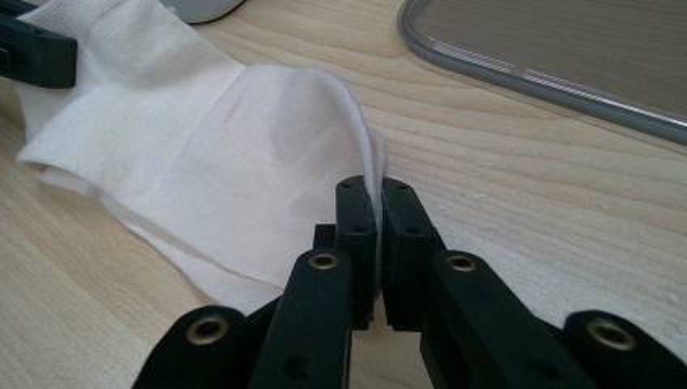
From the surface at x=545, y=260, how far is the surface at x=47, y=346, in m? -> 0.175 meters.
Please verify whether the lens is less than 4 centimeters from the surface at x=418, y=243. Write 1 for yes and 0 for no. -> 0
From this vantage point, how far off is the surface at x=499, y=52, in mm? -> 167 millimeters.
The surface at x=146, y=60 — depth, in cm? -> 15.3 centimeters.
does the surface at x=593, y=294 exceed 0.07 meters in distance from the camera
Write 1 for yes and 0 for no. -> 1
